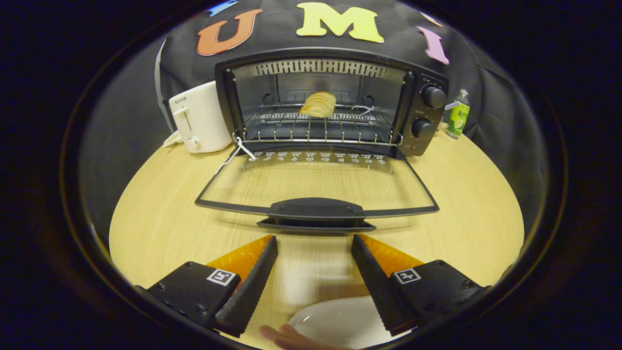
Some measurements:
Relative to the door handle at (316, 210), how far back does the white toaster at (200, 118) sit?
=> 7.5 cm
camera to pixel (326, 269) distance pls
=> 12.9 cm
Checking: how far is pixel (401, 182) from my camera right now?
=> 21.4 cm
